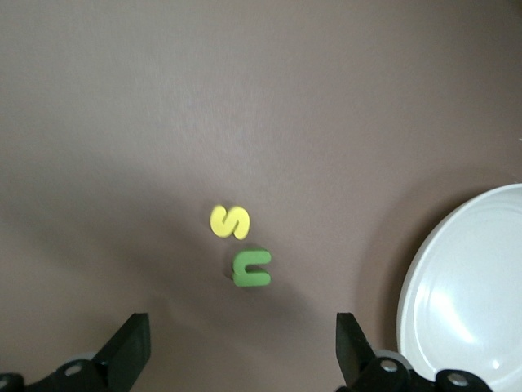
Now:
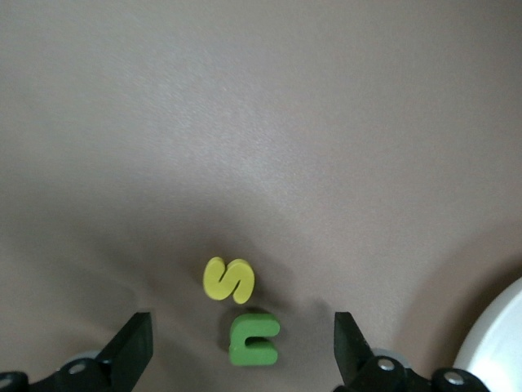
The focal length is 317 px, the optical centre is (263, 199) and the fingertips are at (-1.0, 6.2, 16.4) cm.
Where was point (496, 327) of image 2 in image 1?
[427, 256]
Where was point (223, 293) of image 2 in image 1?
[226, 231]
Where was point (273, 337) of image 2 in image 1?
[266, 264]
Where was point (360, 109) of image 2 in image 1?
[326, 84]
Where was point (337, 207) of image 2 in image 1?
[311, 163]
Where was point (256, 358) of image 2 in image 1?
[254, 280]
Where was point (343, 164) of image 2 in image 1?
[314, 128]
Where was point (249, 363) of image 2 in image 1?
[248, 285]
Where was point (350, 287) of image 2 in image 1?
[323, 224]
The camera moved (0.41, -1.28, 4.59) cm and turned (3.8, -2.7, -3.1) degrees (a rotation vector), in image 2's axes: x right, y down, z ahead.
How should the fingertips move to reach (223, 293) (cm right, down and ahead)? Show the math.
Same point in image 1: (226, 231)
Lens distortion: small
Corrected for the turn = (226, 231) rotated by (-3.8, 2.7, 3.1) degrees = (239, 251)
Disparity in y = 251 − 293 = -42 px
Pixels from centre = 251 − 199 = 52 px
Depth = (focal length × move down − pixels from centre × move ahead) ÷ disparity = (317 × (-1.28) − 52 × 4.59) ÷ (-42) = (-405.76 − 238.68) ÷ (-42) = -644.44 ÷ (-42) = 15.3 cm
Right of the camera = (x − centre x) × depth ÷ focal length = (223 − 263) × 15.3 ÷ 317 = -1.9 cm
Down from the camera = (y − centre y) × depth ÷ focal length = (293 − 199) × 15.3 ÷ 317 = 4.5 cm
From the fingertips = (right, down, depth) − fingertips = (-1.9, 4.5, 15.3) − (-1.0, 6.2, 16.4) = (-0.9, -1.7, -1.1) cm
Between the fingers? maybe
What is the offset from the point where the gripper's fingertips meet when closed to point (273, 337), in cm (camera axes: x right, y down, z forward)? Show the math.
Same point in image 1: (266, 264)
Lens distortion: small
Corrected for the turn = (266, 264) rotated by (-3.8, 2.7, 3.1) degrees = (277, 287)
Disparity in y = 287 − 337 = -50 px
Pixels from centre = 287 − 199 = 88 px
Depth = (focal length × move down − pixels from centre × move ahead) ÷ disparity = (317 × (-1.28) − 88 × 4.59) ÷ (-50) = (-405.76 − 403.92) ÷ (-50) = -809.68 ÷ (-50) = 16.2 cm
Right of the camera = (x − centre x) × depth ÷ focal length = (273 − 263) × 16.2 ÷ 317 = 0.5 cm
Down from the camera = (y − centre y) × depth ÷ focal length = (337 − 199) × 16.2 ÷ 317 = 7.1 cm
From the fingertips = (right, down, depth) − fingertips = (0.5, 7.1, 16.2) − (-1.0, 6.2, 16.4) = (1.5, 0.9, -0.2) cm
Between the fingers? yes
